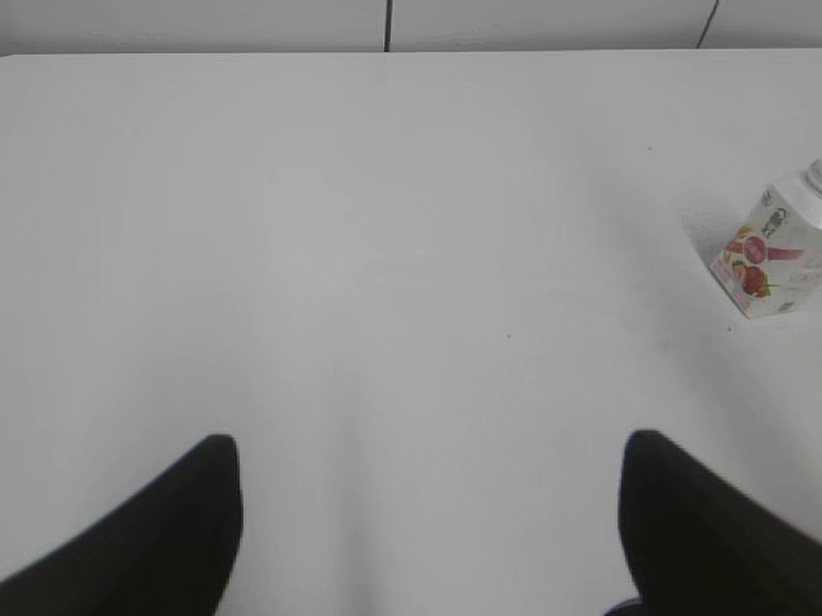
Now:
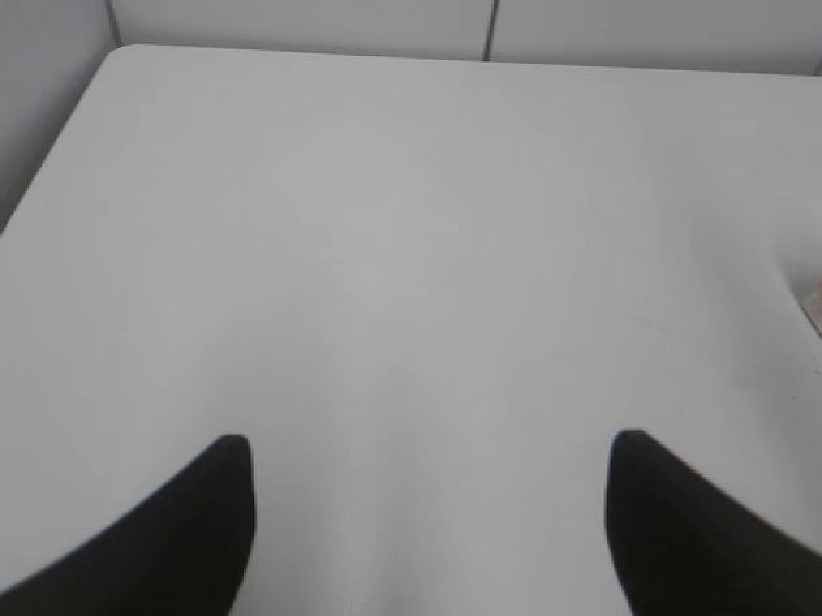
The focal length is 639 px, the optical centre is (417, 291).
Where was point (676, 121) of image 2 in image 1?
[576, 102]
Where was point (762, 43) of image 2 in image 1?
[646, 21]
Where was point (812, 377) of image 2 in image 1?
[726, 334]
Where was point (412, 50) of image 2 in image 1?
[311, 45]
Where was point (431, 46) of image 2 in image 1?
[330, 40]
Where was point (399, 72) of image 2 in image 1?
[300, 69]
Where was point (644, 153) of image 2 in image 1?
[550, 134]
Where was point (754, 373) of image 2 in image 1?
[675, 336]
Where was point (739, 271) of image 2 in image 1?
[650, 241]
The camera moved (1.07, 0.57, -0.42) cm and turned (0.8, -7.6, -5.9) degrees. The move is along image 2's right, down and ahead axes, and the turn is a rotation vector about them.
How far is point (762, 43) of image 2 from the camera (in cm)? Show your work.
Match in image 1: (646, 21)
Lens distortion: small
With the camera's turn undone = (646, 21) rotated by (-0.8, 7.6, 5.9) degrees = (774, 46)
Shift in x = 774 - 762 = 12 px
Pixels from centre = 774 - 417 = 357 px
Depth = (focal length * move right - pixels from centre * move ahead) / shift = (639 * 1.07 - 357 * (-0.42)) / 12 = (683.73 - (-149.94)) / 12 = 833.67 / 12 = 69.5 cm
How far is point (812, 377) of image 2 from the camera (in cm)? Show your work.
Match in image 1: (726, 334)
Lens distortion: small
With the camera's turn undone = (726, 334) rotated by (-0.8, 7.6, 5.9) degrees = (832, 385)
Shift in x = 832 - 812 = 20 px
Pixels from centre = 832 - 417 = 415 px
Depth = (focal length * move right - pixels from centre * move ahead) / shift = (639 * 1.07 - 415 * (-0.42)) / 20 = (683.73 - (-174.3)) / 20 = 858.03 / 20 = 42.9 cm
